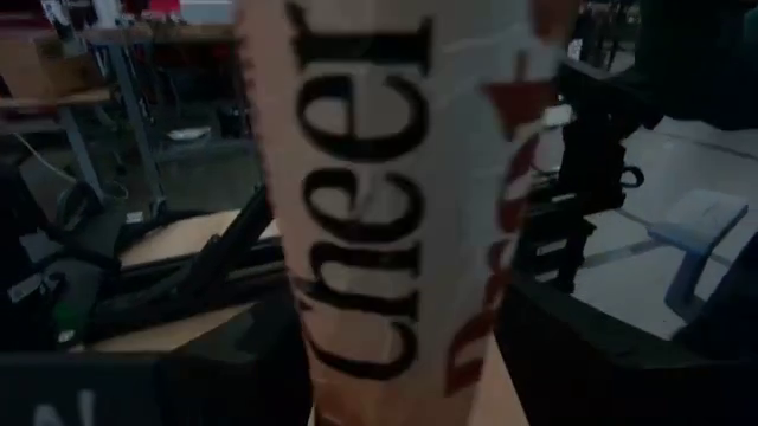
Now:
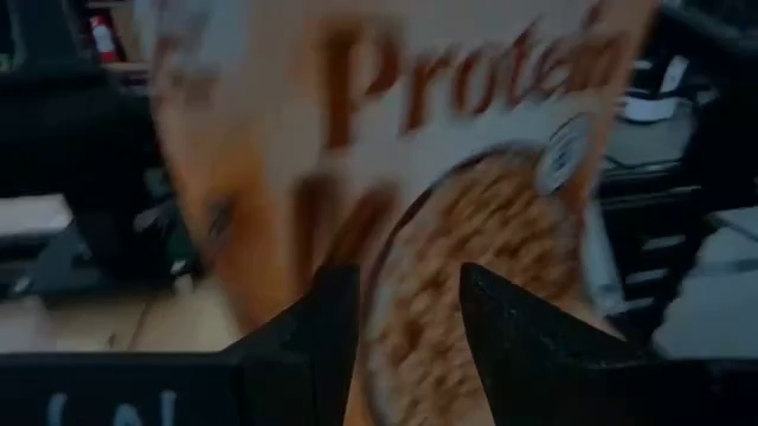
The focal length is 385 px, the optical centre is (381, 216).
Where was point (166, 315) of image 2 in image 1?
hidden
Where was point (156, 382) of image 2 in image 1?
on the gripper
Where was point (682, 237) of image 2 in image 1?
[566, 239]
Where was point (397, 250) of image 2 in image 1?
moved
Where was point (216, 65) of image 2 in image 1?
moved
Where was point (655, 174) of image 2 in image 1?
[540, 186]
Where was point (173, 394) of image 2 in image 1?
on the gripper
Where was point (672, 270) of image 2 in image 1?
[564, 270]
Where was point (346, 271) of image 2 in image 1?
on the gripper
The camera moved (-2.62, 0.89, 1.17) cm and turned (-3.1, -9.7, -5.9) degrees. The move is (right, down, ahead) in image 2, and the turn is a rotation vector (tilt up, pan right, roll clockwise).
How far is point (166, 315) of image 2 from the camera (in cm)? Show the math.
In image 1: hidden, so can't triangulate
Depth by eye ≈ 28.1 cm
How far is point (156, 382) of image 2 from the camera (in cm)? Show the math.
In image 1: it moves with the camera, so can't triangulate
Depth by eye ≈ 3.4 cm
